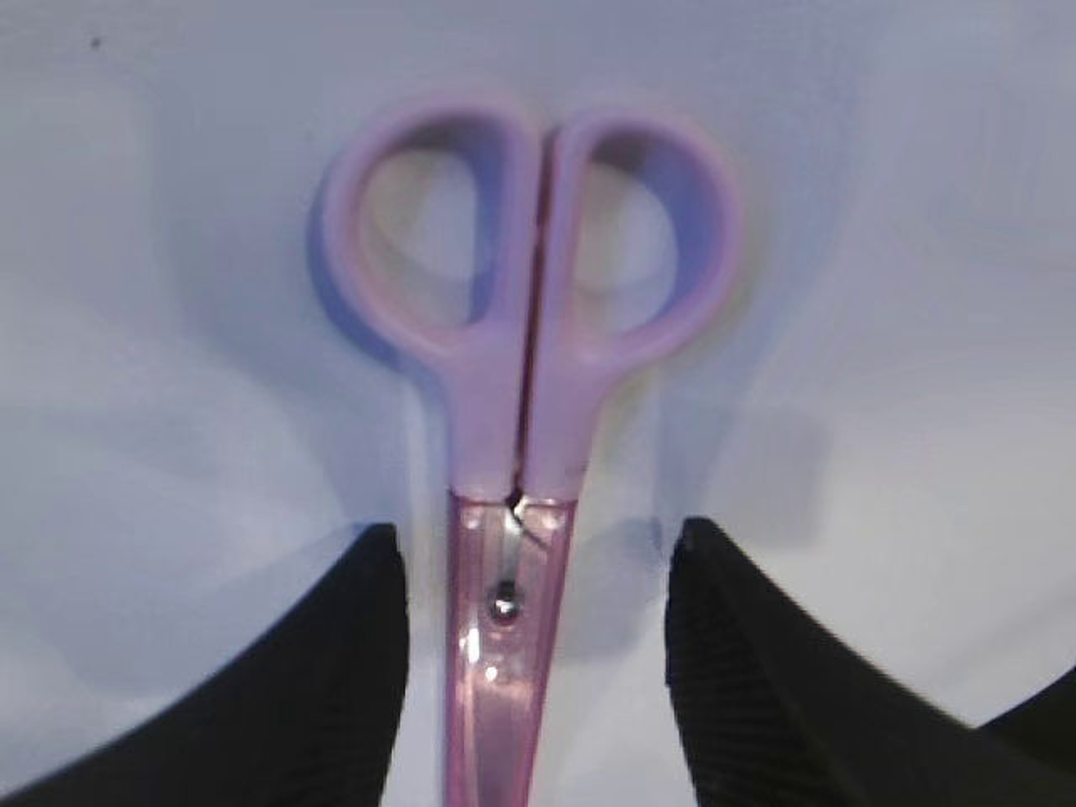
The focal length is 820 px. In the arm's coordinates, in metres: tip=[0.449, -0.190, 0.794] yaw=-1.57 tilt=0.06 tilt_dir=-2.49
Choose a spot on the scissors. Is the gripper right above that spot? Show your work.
Scissors: pixel (528, 374)
Spot straight below the gripper: (533, 544)
Gap right in the image ≈ -0.001 m
Gap up in the image ≈ 0.026 m
Image right, in the arm's axes = (cos(yaw), sin(yaw)) = (cos(-1.57), sin(-1.57)) = (0.001, -1.000)
Image up, in the arm's axes = (-sin(yaw), cos(yaw)) = (1.000, 0.001)
Move = gap right × image right + gap up × image up = -0.001 × (0.001, -1.000) + 0.026 × (1.000, 0.001) = (0.026, 0.001) m
Target = tip + move = (0.449, -0.190) + (0.026, 0.001) = (0.475, -0.189) m
Distance to move = √(0.026² + 0.001²) = 0.026 m
Lined up (within 0.02 m)? 0.026 ≥ 0.02, so no
